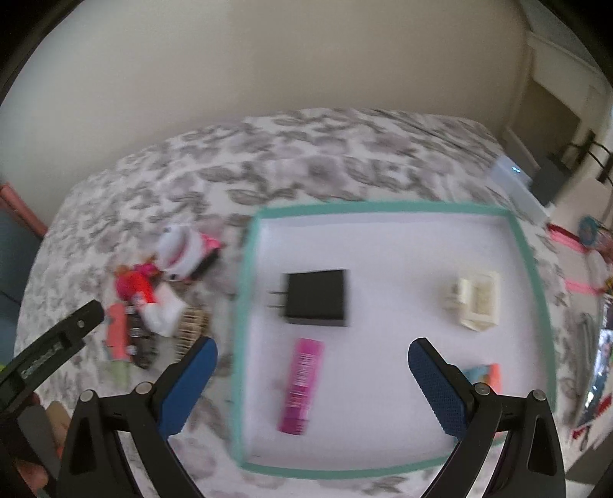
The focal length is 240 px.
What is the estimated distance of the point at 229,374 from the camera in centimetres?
18.7

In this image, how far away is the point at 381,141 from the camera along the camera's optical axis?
301mm

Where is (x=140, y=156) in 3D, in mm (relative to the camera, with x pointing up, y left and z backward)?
(277, 415, -411)

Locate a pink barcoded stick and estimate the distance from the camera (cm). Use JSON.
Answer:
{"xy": [302, 387], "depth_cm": 16.4}

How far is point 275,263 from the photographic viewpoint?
0.23 m

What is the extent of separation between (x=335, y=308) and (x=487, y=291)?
0.443 ft

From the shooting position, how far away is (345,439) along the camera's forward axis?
151mm

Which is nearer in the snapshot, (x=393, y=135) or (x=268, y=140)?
(x=393, y=135)

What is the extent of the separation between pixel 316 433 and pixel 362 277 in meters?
0.14

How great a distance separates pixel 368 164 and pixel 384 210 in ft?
0.28

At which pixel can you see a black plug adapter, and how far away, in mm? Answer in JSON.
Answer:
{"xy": [317, 297], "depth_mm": 177}

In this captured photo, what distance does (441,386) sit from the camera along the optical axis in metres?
0.07

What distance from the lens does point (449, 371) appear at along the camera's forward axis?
0.234 ft

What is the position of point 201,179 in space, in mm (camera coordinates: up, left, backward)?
(132, 158, -297)

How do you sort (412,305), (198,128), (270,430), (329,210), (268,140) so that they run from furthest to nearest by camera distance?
(198,128) > (268,140) > (329,210) > (412,305) > (270,430)

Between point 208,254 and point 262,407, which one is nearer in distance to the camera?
point 262,407

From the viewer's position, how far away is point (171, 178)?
12.75 inches

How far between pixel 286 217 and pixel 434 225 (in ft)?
0.52

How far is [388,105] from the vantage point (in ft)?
1.23
